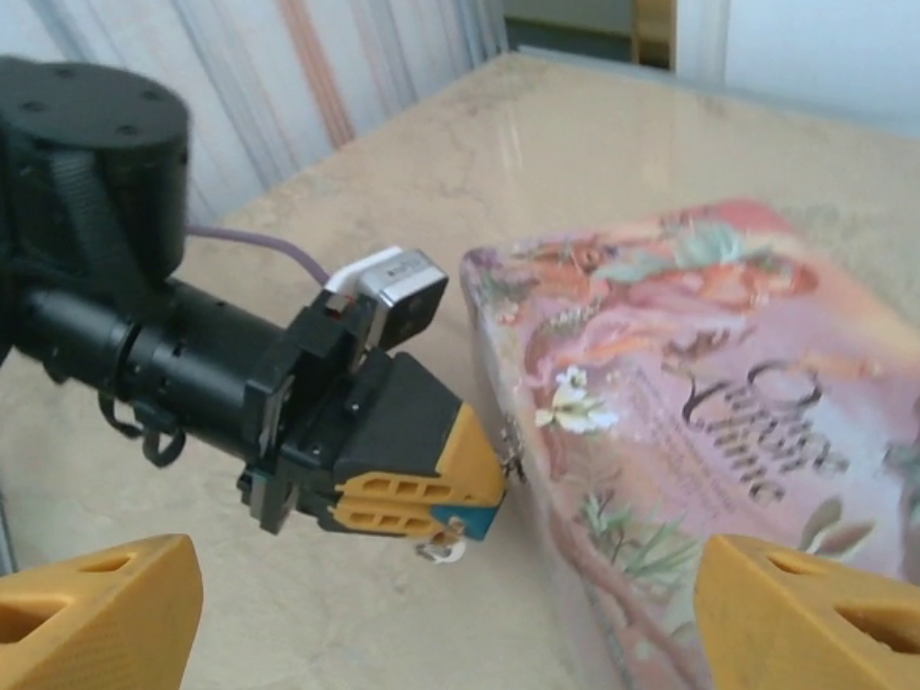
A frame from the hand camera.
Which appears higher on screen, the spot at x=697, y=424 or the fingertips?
In the picture, the spot at x=697, y=424 appears higher than the fingertips.
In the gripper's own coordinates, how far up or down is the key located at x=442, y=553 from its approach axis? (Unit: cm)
The up/down offset of the key located at x=442, y=553 from the tool axis, in the tool frame, is 14 cm down.
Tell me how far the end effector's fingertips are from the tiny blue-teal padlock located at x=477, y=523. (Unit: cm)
Looks like 16 cm.
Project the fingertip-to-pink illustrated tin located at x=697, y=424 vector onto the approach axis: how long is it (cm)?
Close to 14 cm.
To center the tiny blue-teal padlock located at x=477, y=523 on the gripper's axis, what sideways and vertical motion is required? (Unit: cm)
It's 1 cm to the right and 10 cm down.
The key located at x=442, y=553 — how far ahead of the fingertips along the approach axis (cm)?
Roughly 15 cm ahead of the tips.
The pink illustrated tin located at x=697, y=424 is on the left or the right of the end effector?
The pink illustrated tin located at x=697, y=424? right.
